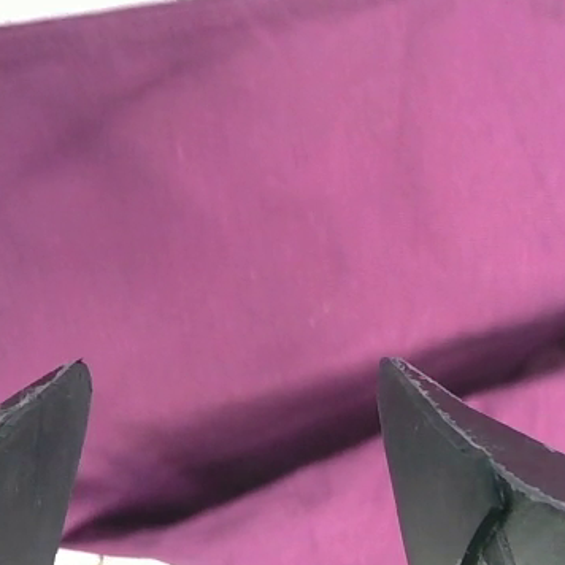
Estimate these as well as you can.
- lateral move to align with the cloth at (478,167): Right: 97 mm.
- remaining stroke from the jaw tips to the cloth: 123 mm.
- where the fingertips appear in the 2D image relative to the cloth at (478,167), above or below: Below.
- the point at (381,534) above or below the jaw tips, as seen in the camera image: Below.
